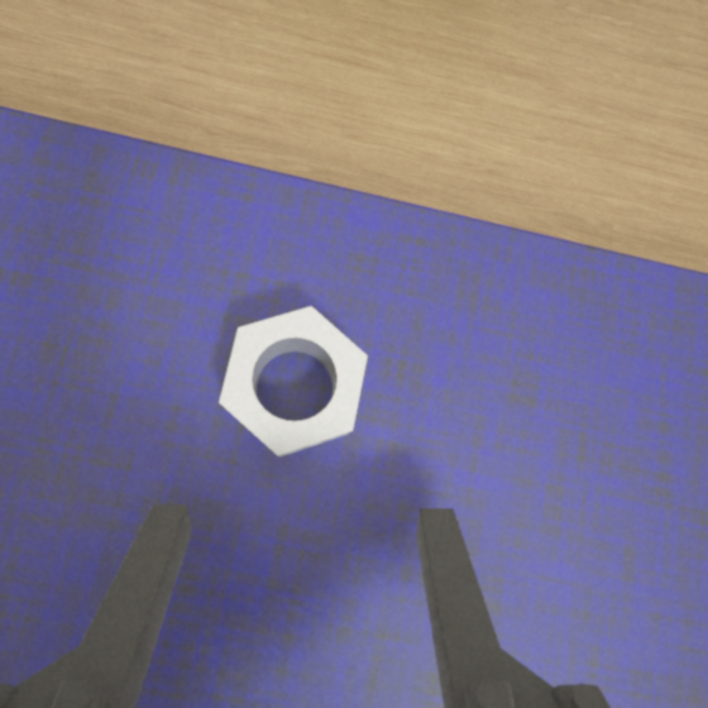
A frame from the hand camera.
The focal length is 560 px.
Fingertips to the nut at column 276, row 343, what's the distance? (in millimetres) 43 mm
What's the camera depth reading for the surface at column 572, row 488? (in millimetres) 153 mm
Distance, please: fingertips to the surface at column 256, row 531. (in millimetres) 20 mm
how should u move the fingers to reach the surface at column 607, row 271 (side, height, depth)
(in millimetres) right by 89 mm, then up by 39 mm, then forward by 62 mm
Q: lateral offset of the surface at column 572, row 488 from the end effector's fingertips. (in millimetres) right by 72 mm
